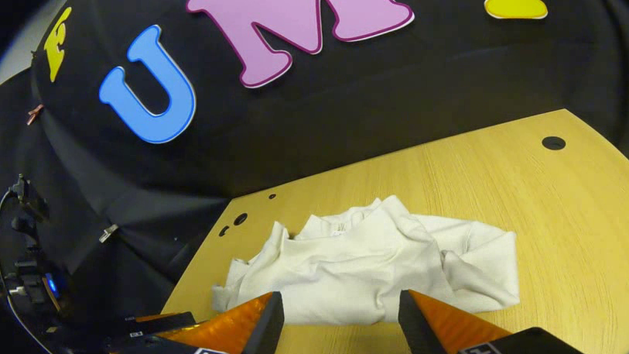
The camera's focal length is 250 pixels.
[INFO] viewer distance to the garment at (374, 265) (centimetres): 35
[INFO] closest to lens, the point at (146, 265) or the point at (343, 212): point at (343, 212)
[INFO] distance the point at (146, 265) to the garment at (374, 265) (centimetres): 96
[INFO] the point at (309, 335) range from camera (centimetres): 30
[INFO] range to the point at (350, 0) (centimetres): 32
